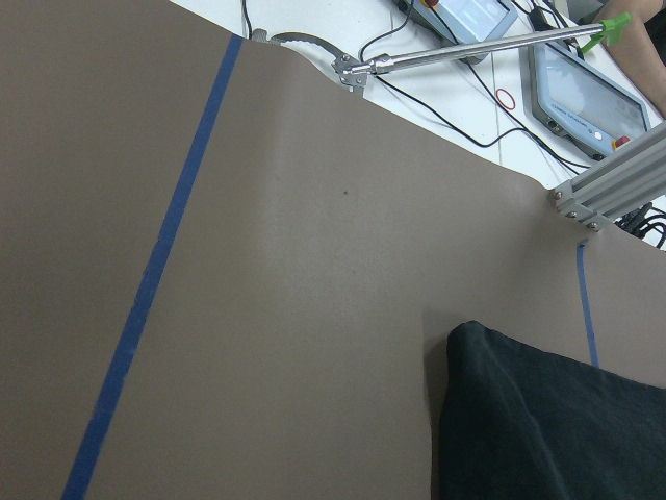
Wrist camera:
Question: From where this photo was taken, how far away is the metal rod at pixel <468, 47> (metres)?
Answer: 0.702m

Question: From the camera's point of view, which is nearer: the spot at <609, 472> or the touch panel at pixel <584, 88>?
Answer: The spot at <609, 472>

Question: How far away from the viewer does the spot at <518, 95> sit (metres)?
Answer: 0.816m

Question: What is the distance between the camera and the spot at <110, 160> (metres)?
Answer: 0.314m

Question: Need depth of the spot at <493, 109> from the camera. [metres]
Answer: 0.762m

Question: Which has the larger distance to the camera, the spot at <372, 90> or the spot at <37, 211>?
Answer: The spot at <372, 90>

